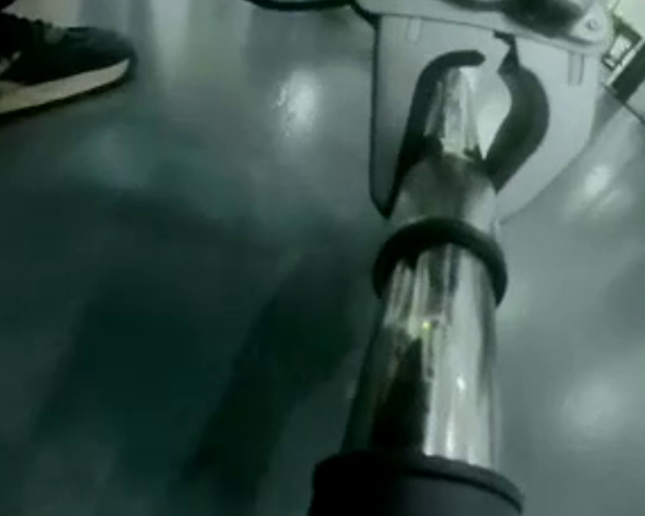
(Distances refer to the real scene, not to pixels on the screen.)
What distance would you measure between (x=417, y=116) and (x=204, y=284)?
0.499 feet

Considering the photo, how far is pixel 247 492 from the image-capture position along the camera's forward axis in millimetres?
141

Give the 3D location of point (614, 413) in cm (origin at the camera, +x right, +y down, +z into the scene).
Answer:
(24.0, 11.3, 19.6)

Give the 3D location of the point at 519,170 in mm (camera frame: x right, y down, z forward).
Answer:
(94, -48, 157)

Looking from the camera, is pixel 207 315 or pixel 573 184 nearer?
pixel 207 315

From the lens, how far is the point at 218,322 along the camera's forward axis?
0.199 m

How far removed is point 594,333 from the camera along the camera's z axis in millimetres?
246

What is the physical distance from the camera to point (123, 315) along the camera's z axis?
7.65 inches

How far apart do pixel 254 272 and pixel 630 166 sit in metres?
0.876

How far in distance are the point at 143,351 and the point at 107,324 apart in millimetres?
30

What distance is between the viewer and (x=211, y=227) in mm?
245

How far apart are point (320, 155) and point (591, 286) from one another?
11.64 inches

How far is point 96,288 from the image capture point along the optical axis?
204mm

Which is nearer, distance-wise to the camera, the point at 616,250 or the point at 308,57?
the point at 616,250

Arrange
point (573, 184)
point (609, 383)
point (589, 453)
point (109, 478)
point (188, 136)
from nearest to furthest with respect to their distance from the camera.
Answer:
point (109, 478), point (589, 453), point (609, 383), point (188, 136), point (573, 184)

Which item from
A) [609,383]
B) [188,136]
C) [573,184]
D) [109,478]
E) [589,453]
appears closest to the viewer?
[109,478]

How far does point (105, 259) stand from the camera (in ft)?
0.716

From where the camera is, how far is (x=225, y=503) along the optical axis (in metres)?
0.136

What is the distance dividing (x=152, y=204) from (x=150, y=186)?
0.067 feet

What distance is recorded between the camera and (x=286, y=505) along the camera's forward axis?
0.137 m

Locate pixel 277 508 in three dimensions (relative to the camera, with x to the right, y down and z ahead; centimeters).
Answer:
(-2.7, 11.7, 13.7)

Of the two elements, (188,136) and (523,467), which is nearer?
(523,467)

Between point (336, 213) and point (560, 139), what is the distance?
0.164 metres
